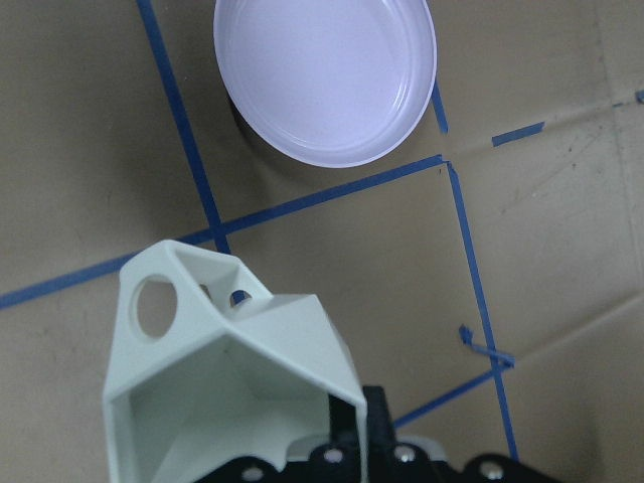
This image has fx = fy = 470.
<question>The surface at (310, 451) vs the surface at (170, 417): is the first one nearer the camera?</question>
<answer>yes</answer>
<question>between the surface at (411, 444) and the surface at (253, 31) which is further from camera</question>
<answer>surface at (253, 31)</answer>
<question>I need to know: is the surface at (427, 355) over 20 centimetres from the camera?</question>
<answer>yes</answer>
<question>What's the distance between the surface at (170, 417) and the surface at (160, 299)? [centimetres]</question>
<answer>21.2</answer>
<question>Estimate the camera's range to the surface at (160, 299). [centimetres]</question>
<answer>36.9</answer>
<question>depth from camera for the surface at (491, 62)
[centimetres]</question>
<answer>47.4</answer>
